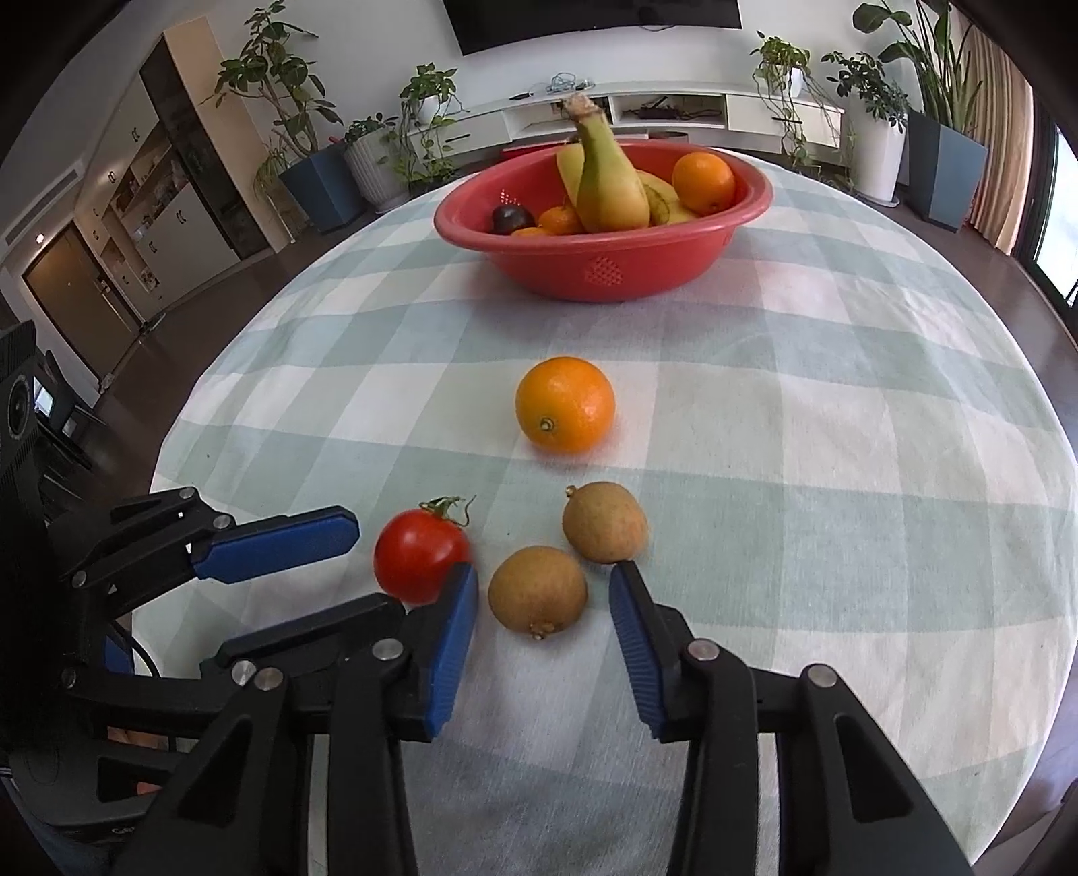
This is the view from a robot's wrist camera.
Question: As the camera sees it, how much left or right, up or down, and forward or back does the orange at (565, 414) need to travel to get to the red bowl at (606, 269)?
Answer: Right by 21mm, up by 70mm and forward by 32mm

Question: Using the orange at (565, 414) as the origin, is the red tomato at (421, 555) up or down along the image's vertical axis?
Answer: Down

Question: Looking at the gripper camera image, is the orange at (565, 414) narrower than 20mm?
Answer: No

